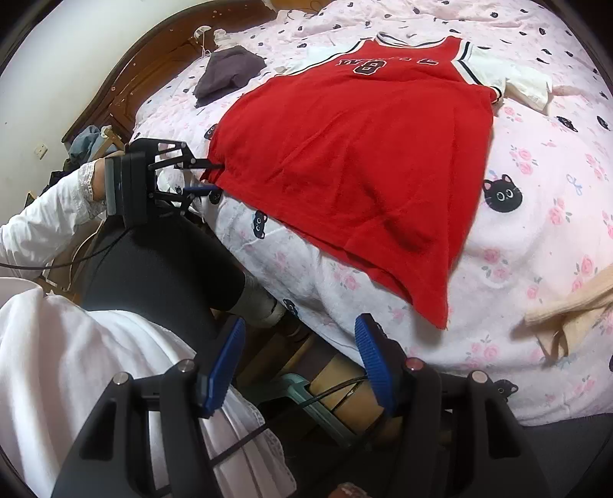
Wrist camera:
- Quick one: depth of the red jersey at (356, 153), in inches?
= 6.8
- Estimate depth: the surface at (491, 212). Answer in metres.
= 0.115
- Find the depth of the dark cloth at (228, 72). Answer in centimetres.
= 44.5
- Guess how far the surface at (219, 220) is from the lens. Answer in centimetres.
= 34.7
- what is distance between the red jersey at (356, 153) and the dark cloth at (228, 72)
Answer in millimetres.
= 524
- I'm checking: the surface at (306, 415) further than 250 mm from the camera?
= Yes
